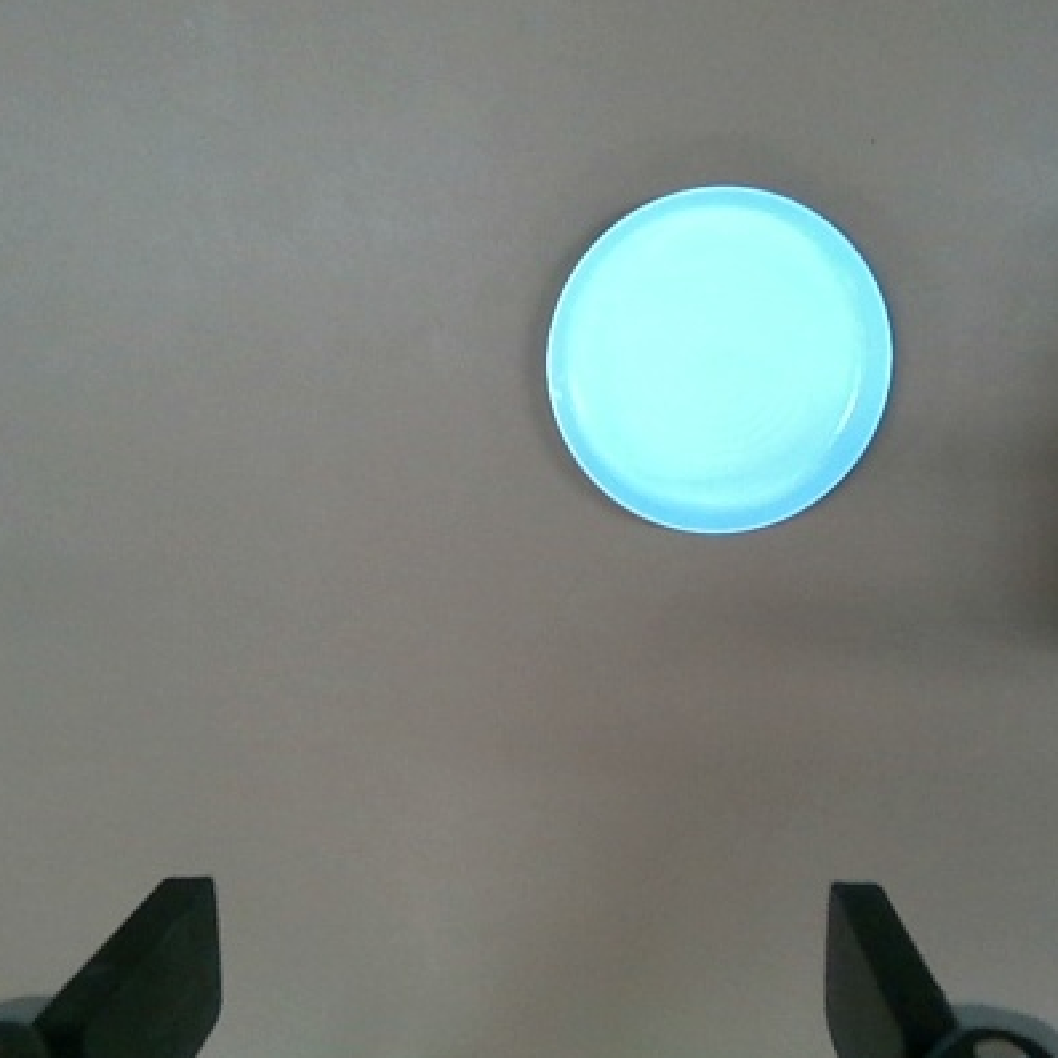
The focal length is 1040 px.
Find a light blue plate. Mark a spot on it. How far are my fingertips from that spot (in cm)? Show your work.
Where the fingertips would meet: pixel (521, 940), depth ≈ 16.4 cm
Light blue plate: pixel (723, 331), depth ≈ 56.3 cm
Ahead = object depth - fingertip depth = 56.3 - 16.4 = 39.9 cm
Right of the fingertips ≈ 8.5 cm
Down from the fingertips ≈ -18.1 cm
Total distance = √(ahead² + right² + down²) = √(39.9² + 8.5² + (-18.1)²) = 44.6 cm
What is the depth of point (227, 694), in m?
0.63
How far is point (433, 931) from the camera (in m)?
0.66
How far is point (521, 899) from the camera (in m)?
0.65
